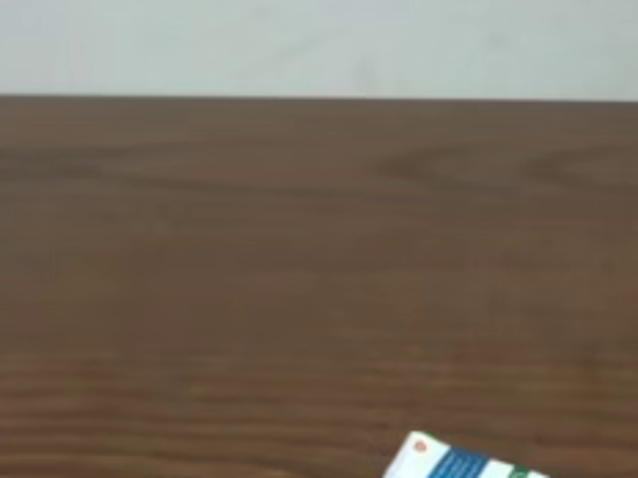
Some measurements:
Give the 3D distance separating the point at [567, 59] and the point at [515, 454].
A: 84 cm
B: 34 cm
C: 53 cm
B: 34 cm

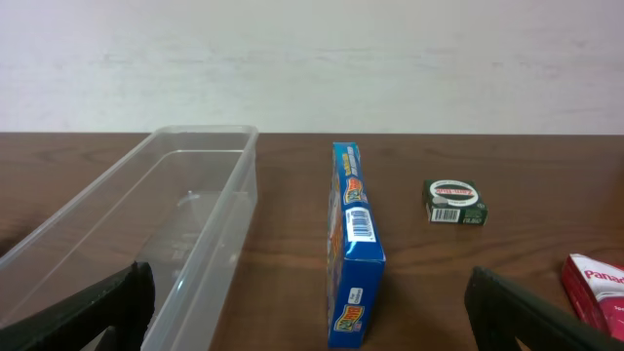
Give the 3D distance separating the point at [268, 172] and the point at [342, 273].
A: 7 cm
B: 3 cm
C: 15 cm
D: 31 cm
D: 31 cm

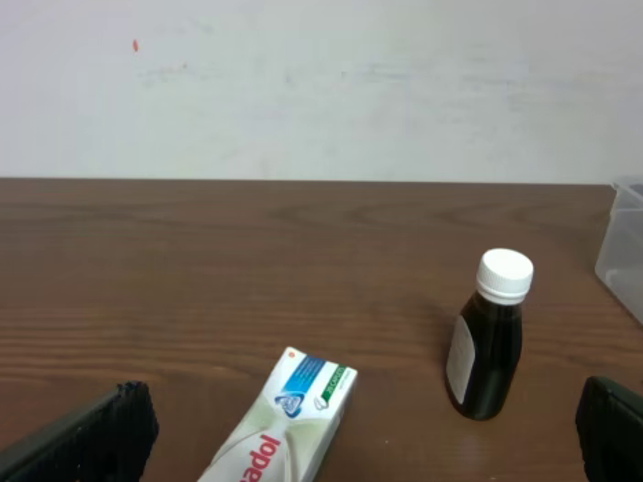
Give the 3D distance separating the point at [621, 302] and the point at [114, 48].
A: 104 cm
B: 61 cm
B: 61 cm

